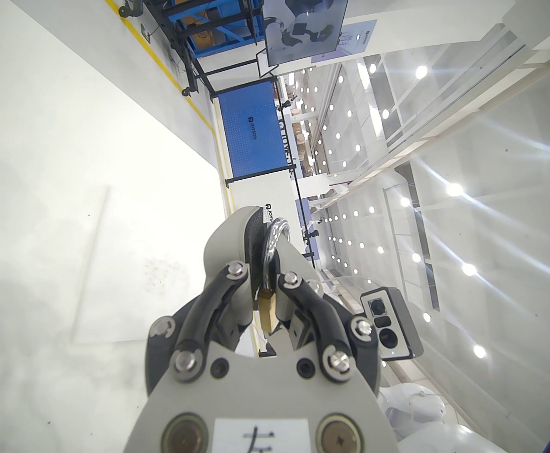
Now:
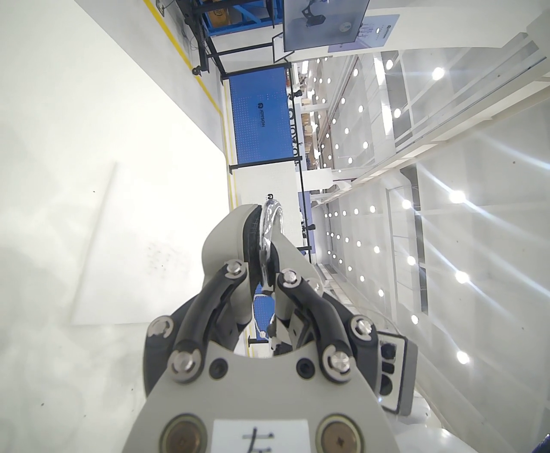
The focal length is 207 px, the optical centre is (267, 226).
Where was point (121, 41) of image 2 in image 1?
[111, 70]
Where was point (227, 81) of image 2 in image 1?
[216, 99]
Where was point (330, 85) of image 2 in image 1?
[317, 93]
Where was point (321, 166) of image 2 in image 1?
[316, 172]
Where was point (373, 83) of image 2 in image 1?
[359, 88]
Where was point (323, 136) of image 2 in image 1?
[315, 143]
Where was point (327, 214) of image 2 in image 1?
[327, 219]
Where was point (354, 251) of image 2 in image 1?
[358, 253]
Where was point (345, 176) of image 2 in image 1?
[341, 180]
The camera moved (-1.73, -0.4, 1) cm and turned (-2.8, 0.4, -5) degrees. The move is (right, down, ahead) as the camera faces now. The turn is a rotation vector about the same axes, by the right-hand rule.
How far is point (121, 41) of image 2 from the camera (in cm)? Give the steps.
Match in image 1: (111, 70)
Lens distortion: too large to triangulate
Estimated depth ≈ 112.6 cm
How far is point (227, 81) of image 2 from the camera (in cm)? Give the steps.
Match in image 1: (216, 99)
Lens distortion: small
Without the rotation = (216, 99) rotated by (2.8, -0.4, 5) degrees = (225, 80)
Disparity in x = 225 - 227 = -2 px, too small to triangulate
Estimated depth ≈ 284.3 cm
